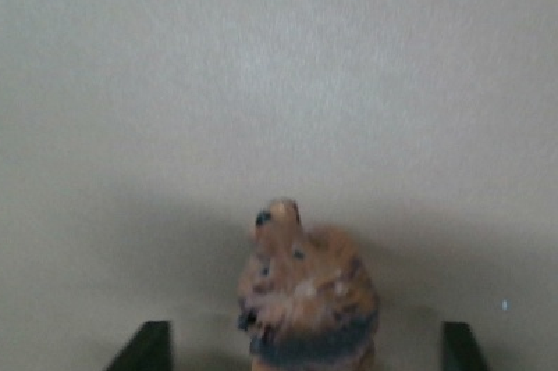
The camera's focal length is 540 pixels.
> How far is the lion statue from the end of the gripper fingers? Answer in centimeters. Return JSON.
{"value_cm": 5.0}
